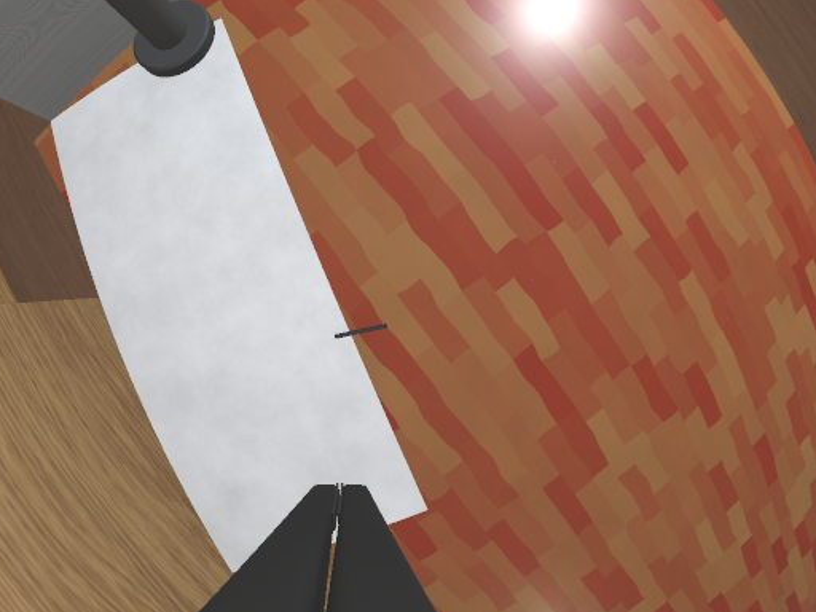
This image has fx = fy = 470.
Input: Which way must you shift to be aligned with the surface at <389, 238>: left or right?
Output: right
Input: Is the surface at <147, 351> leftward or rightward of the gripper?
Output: left
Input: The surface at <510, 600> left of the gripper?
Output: No
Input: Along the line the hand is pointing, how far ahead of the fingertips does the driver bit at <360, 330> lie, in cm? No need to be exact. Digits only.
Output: 30
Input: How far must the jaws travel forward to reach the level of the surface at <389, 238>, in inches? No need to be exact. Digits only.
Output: 12
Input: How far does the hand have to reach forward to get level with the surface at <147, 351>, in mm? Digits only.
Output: 308
